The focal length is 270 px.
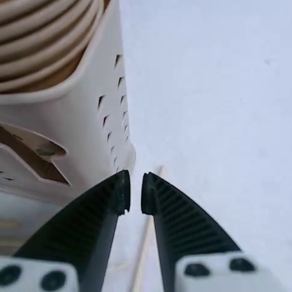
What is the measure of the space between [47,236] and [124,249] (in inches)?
5.48

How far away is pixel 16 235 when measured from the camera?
22.8 centimetres

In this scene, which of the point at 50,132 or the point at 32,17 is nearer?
the point at 32,17

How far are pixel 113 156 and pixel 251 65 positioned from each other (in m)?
0.211

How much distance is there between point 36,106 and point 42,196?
0.154 metres

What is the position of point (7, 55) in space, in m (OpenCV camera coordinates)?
(-0.044, -0.029, 0.088)

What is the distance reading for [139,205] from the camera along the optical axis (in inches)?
9.29

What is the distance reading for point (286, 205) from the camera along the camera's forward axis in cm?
23.1

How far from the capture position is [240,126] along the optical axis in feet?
0.881

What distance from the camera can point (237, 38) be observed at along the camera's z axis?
1.072ft

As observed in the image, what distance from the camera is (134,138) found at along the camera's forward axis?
10.50 inches

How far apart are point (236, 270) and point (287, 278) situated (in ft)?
0.546

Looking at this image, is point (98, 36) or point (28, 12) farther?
point (98, 36)

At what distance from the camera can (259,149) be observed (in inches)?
10.08

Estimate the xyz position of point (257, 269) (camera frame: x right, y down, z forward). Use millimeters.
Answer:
(31, 34, 75)

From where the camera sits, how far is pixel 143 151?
0.260 m

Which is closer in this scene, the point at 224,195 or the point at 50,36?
the point at 50,36
